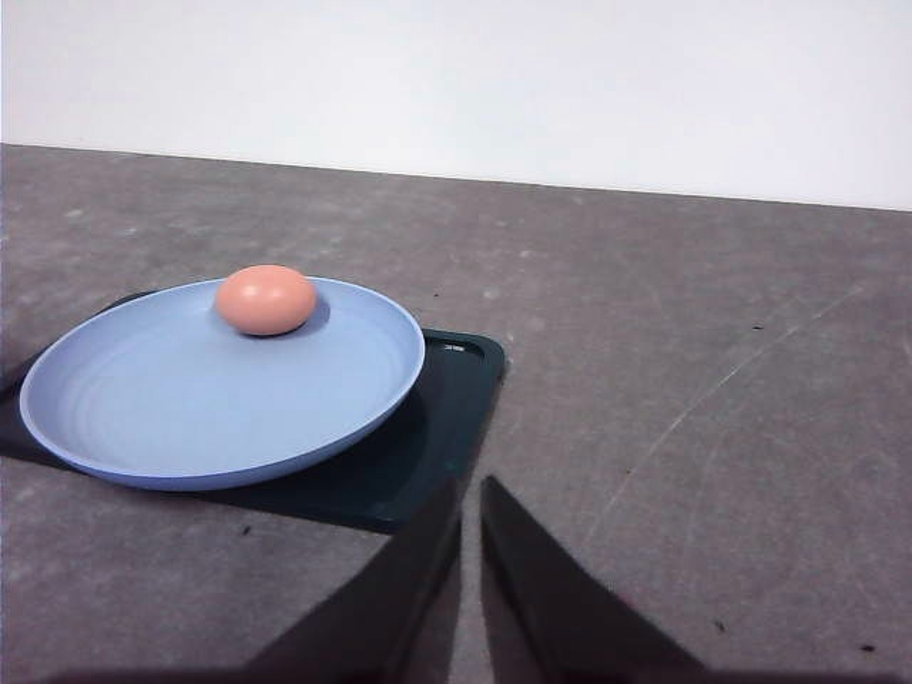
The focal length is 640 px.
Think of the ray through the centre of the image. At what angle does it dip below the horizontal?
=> 31°
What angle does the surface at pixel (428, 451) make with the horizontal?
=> 1°
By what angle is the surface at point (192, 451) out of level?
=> 3°
